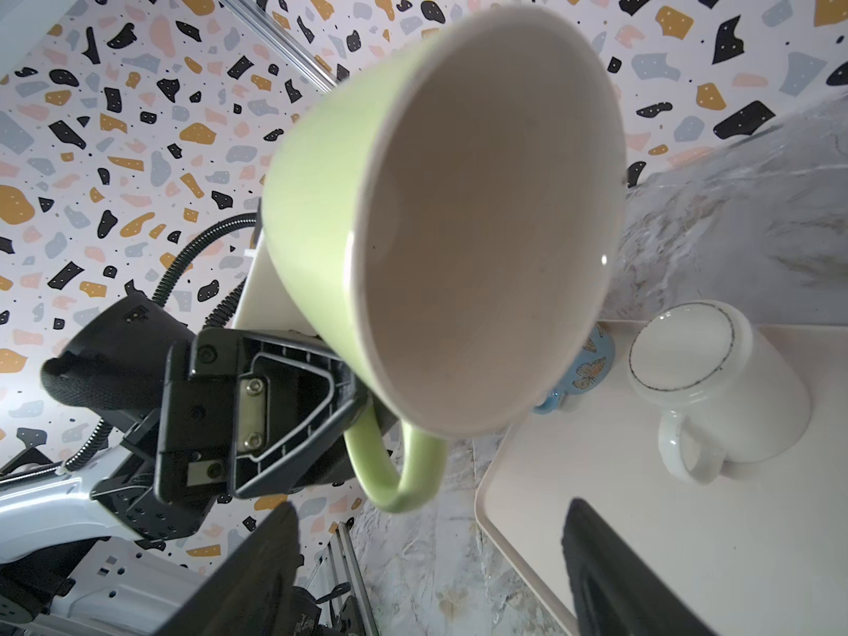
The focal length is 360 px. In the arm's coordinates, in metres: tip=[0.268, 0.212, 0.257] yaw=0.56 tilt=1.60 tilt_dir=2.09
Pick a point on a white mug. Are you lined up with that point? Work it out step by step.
White mug: at (709, 369)
Spot straight below the gripper: (433, 519)
Error right in the picture: about 0.089 m
Error up in the picture: about 0.129 m
Picture right, in the arm's axes = (cos(yaw), sin(yaw)) = (cos(0.56), sin(0.56)) = (0.847, 0.531)
Picture up, in the arm's axes = (-sin(yaw), cos(yaw)) = (-0.531, 0.847)
Move = error right * picture right + error up * picture up = 0.089 * (0.847, 0.531) + 0.129 * (-0.531, 0.847) = (0.007, 0.157) m
Target = tip + move = (0.268, 0.212) + (0.007, 0.157) = (0.275, 0.369) m
Distance to move = sqrt(0.007^2 + 0.157^2) = 0.157 m
Lined up (within 0.02 m)? 0.157 >= 0.02, so no
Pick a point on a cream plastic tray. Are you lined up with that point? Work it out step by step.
Cream plastic tray: at (807, 546)
Spot straight below the gripper: (433, 519)
Error right in the picture: about 0.058 m
Error up in the picture: about 0.074 m (as if seen from straight overhead; perspective puts the point's pixel below the landing spot)
Picture right, in the arm's axes = (cos(yaw), sin(yaw)) = (cos(0.56), sin(0.56)) = (0.847, 0.531)
Picture up, in the arm's axes = (-sin(yaw), cos(yaw)) = (-0.531, 0.847)
Move = error right * picture right + error up * picture up = 0.058 * (0.847, 0.531) + 0.074 * (-0.531, 0.847) = (0.010, 0.093) m
Target = tip + move = (0.268, 0.212) + (0.010, 0.093) = (0.278, 0.305) m
Distance to move = sqrt(0.010^2 + 0.093^2) = 0.094 m
Lined up (within 0.02 m)? 0.094 >= 0.02, so no
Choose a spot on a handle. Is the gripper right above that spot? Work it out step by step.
Handle: at (673, 427)
Spot straight below the gripper: (433, 519)
Error right in the picture: about 0.049 m
Error up in the picture: about 0.126 m
Picture right, in the arm's axes = (cos(yaw), sin(yaw)) = (cos(0.56), sin(0.56)) = (0.847, 0.531)
Picture up, in the arm's axes = (-sin(yaw), cos(yaw)) = (-0.531, 0.847)
Move = error right * picture right + error up * picture up = 0.049 * (0.847, 0.531) + 0.126 * (-0.531, 0.847) = (-0.025, 0.133) m
Target = tip + move = (0.268, 0.212) + (-0.025, 0.133) = (0.243, 0.345) m
Distance to move = sqrt((-0.025)^2 + 0.133^2) = 0.135 m
Lined up (within 0.02 m)? 0.135 >= 0.02, so no
